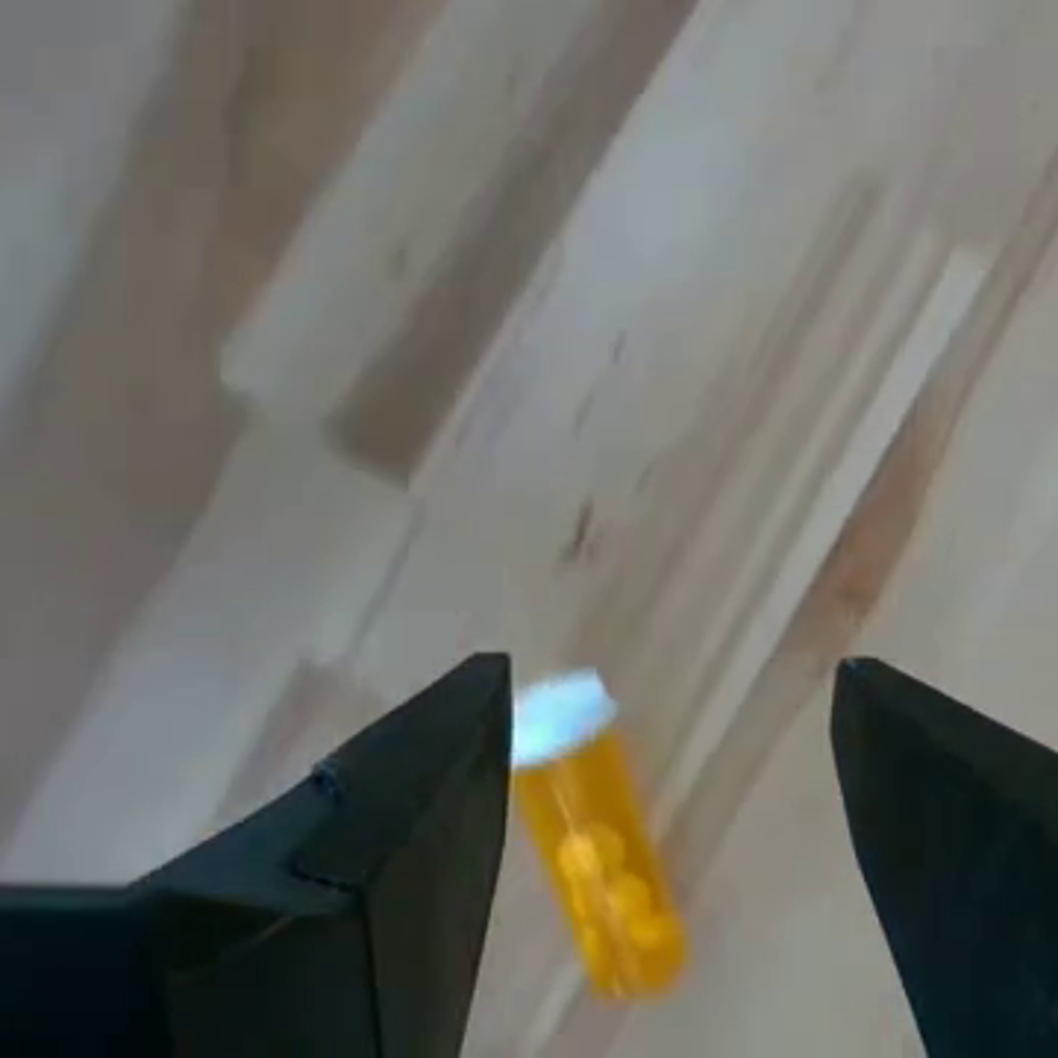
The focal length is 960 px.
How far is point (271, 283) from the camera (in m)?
0.19
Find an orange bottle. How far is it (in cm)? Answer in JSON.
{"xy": [595, 853], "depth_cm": 19.2}
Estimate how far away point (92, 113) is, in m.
0.18
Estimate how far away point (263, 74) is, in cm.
18.8
